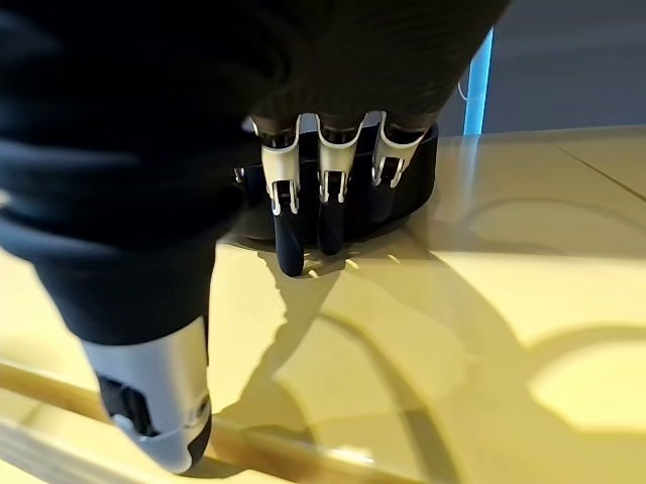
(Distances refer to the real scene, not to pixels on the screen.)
The distance from the point at (281, 253) to the point at (567, 392) is 4.9 inches.
The direct distance between the point at (581, 380) and the point at (282, 193) works out to 5.2 inches.
From where the picture was taken, the point at (281, 253) is about 6.3 inches away.
Between the point at (282, 193) and the point at (567, 392), the one that lies farther from the camera is the point at (282, 193).
The direct distance between the point at (596, 351) and the point at (118, 274) works out to 6.1 inches.
Relative to the camera, the point at (238, 79) sits at a depth of 2.0 inches.
Looking through the camera, the point at (118, 274) is about 2.1 inches away.
The point at (596, 351) sits 4.6 inches from the camera.
